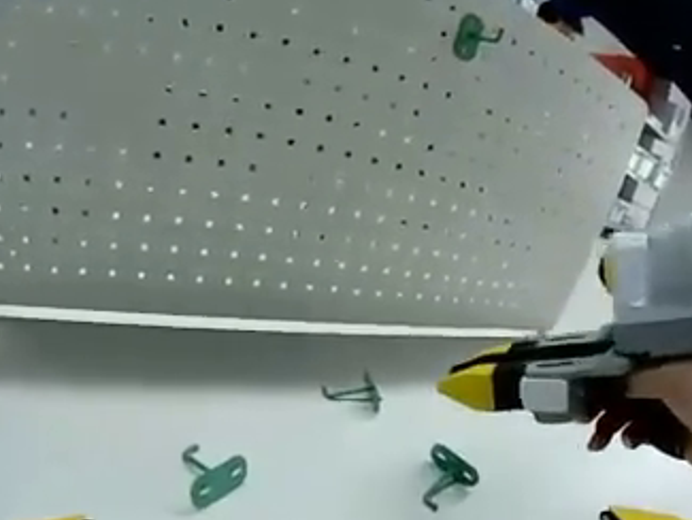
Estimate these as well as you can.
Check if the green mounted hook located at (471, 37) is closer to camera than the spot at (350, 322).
Yes
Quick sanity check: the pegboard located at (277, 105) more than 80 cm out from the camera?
No
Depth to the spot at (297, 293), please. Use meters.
It's about 0.421 m away.
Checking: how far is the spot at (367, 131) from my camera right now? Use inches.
I'd say 14.7 in.
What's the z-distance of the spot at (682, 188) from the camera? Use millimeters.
Somewhere near 3964 mm.
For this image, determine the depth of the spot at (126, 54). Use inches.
I'd estimate 10.8 in.
